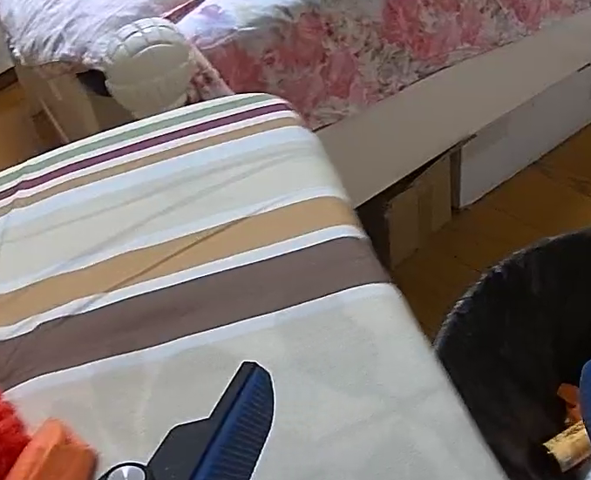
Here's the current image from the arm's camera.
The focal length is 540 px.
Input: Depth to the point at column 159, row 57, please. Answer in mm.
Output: 478
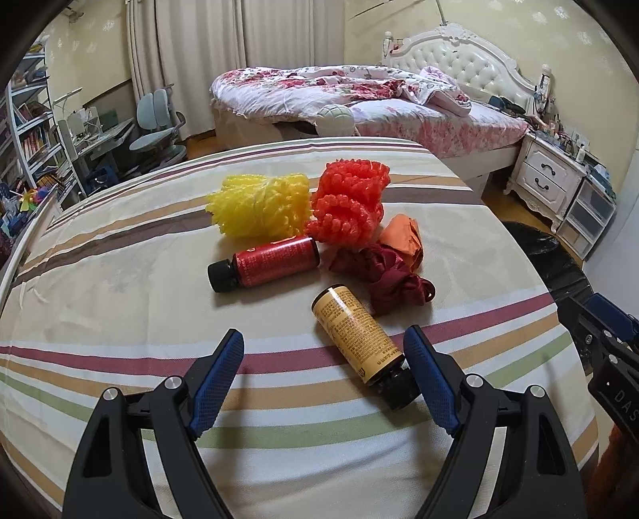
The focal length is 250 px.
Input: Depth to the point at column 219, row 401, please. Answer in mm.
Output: 79
